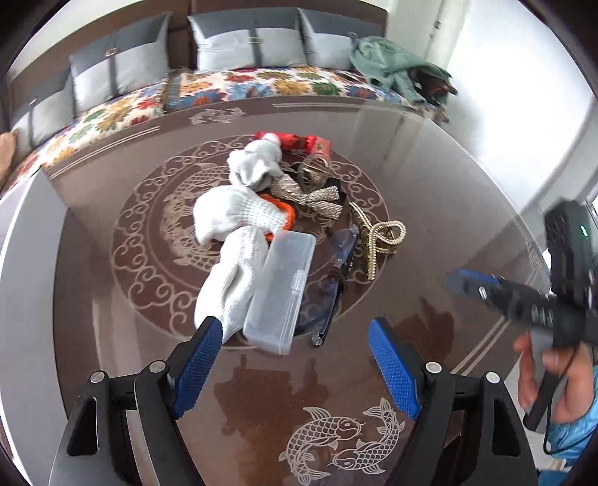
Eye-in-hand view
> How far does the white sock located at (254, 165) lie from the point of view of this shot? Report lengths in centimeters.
24.0 cm
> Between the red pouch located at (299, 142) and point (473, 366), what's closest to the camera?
Point (473, 366)
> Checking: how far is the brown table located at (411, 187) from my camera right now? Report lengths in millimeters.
331 mm
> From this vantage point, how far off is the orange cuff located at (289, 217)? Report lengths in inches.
8.5 in
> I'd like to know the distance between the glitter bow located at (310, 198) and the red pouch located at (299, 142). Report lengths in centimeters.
12.3 cm
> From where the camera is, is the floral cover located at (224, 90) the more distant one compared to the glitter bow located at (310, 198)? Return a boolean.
True
